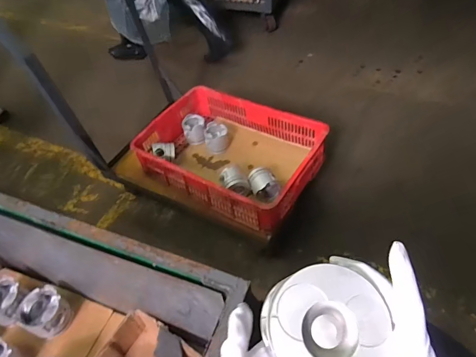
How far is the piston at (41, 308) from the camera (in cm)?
84.3
